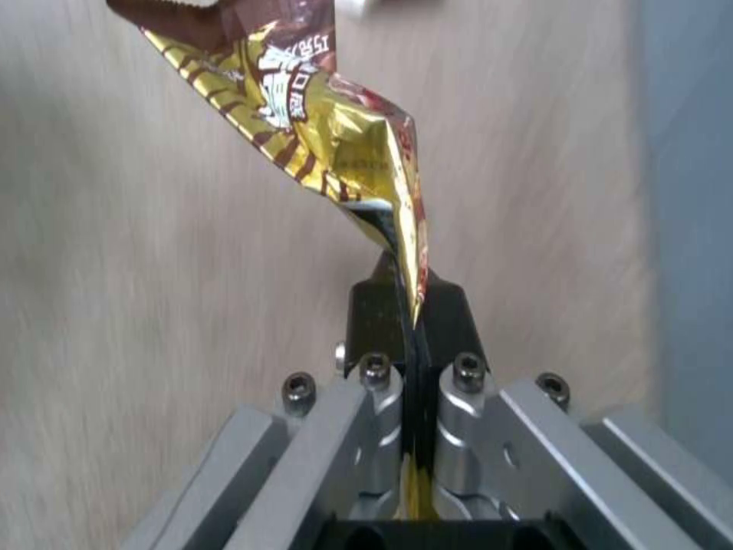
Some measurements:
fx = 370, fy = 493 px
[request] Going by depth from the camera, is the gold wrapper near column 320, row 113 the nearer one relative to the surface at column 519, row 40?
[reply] Yes
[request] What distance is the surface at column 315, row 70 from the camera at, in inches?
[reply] Around 5.3 in
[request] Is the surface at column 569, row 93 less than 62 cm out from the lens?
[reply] Yes
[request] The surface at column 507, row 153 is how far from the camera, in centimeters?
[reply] Around 32.5 cm
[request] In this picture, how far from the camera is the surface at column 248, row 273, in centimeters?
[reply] Around 24.7 cm
